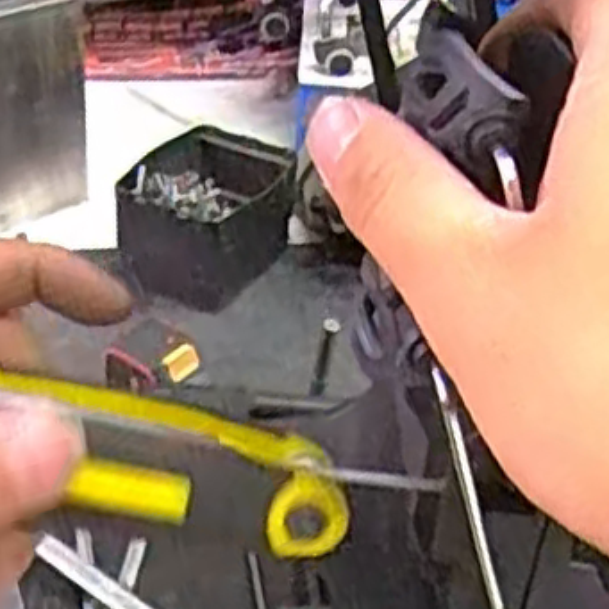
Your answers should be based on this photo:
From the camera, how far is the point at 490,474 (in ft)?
0.86

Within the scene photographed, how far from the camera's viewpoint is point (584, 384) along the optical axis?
7.20 inches

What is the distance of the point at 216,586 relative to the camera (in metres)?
0.65

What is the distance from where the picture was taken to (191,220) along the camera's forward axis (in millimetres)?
1397

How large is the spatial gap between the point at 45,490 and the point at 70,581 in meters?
0.38

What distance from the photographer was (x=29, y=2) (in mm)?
1392

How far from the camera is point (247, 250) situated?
4.788 ft

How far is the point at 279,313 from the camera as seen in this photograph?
1.51 metres

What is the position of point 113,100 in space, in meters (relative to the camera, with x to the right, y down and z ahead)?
(-0.311, -0.331, 1.807)

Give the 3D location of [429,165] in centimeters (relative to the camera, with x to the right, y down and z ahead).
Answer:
(2.4, -2.7, 22.3)

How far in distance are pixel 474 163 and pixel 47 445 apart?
0.368 feet

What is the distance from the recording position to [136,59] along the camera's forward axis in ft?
6.59

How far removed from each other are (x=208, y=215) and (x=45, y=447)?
3.803 ft

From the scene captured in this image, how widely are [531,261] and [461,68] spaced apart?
0.174ft

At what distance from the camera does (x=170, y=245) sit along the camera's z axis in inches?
55.78

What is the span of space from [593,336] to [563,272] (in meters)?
0.01

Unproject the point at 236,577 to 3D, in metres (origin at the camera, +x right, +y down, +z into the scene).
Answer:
(-0.039, 0.152, 0.649)

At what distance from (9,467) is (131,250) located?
3.894 ft
